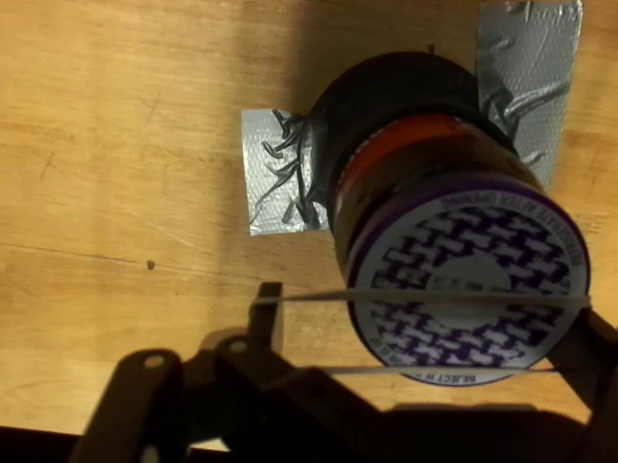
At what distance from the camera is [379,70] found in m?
0.22

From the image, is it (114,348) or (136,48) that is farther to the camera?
(114,348)

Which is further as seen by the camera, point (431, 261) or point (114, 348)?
point (114, 348)

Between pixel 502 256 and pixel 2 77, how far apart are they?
0.815 ft

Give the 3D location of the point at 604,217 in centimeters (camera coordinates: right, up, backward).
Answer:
(16.8, 0.8, -26.5)

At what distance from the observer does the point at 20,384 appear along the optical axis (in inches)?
13.01

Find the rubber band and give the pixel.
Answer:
[433, 297]

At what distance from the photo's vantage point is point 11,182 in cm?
26.4

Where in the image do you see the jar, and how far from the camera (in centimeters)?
(447, 211), 12.6 centimeters

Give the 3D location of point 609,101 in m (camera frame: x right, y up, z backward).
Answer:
(0.153, 0.066, -0.237)

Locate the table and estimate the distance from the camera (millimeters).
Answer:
[99, 161], 257 millimeters

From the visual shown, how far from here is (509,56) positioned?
0.23 m

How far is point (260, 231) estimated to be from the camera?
273 mm

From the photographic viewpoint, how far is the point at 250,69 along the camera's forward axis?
0.23 meters

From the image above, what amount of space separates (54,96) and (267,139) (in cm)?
10.9

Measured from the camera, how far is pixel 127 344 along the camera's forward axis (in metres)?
0.31

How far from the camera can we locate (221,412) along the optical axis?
0.376 feet

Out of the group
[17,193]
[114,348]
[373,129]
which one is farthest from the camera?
[114,348]

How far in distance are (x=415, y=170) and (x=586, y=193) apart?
0.559ft

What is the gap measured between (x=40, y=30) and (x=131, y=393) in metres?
0.21
